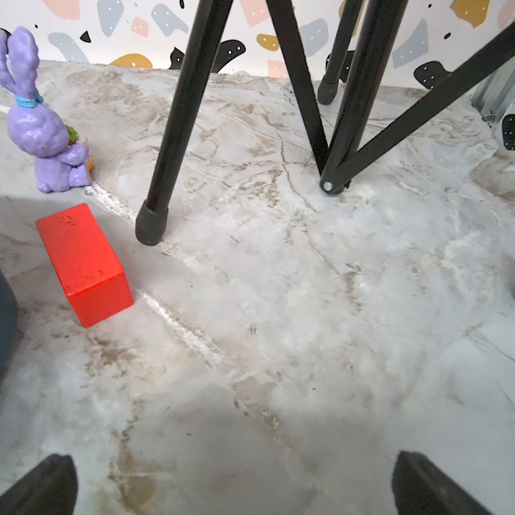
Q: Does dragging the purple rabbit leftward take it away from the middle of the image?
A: yes
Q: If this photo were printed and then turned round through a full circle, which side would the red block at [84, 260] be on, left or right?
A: left
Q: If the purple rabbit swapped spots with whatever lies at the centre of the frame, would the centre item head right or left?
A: left
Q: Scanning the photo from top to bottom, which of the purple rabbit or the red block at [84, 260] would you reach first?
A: the purple rabbit
